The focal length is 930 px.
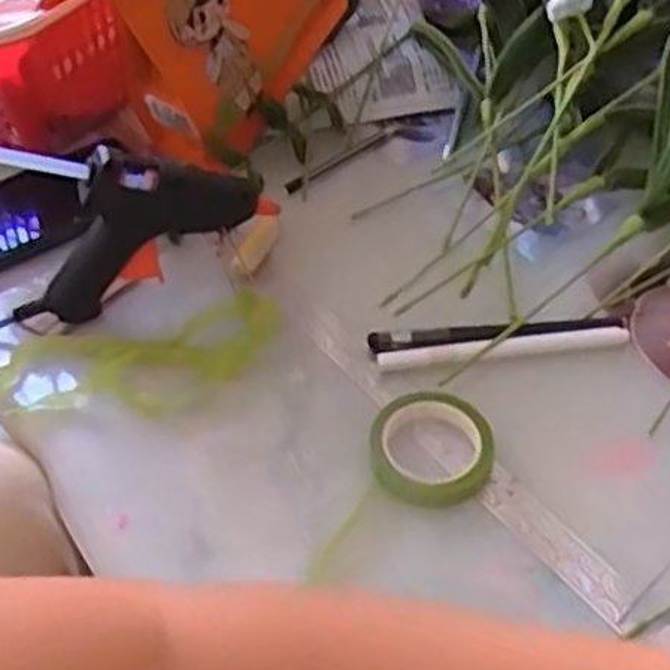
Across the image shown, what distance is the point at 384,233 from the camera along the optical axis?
58.6 centimetres

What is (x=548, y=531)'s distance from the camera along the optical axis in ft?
1.484

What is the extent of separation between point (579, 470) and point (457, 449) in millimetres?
61

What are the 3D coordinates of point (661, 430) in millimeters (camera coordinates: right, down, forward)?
(165, 48, 479)

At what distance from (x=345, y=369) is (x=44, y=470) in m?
0.166

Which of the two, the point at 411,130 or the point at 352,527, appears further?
the point at 411,130

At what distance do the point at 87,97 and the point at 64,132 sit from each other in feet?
0.098

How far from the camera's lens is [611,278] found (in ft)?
1.775

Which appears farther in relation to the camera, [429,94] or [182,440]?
[429,94]

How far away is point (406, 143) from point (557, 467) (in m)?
0.281

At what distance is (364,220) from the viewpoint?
1.979ft

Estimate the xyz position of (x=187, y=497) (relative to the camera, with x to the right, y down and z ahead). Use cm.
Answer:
(-7.2, 7.9, 45.9)

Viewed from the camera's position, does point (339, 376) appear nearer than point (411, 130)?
Yes

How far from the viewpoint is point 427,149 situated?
65.1 centimetres

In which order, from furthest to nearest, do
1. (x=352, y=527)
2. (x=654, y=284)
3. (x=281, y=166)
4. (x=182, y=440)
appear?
(x=281, y=166) > (x=654, y=284) > (x=182, y=440) > (x=352, y=527)

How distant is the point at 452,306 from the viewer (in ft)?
1.718

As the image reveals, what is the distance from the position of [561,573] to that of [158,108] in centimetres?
38.9

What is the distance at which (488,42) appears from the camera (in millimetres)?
685

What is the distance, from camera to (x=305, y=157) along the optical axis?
63.7 centimetres

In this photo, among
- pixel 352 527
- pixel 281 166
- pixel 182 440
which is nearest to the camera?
pixel 352 527

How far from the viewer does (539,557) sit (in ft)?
1.439

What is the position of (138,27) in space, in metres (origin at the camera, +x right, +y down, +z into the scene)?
(-0.118, -0.184, 0.543)

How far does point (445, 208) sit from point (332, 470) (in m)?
0.206
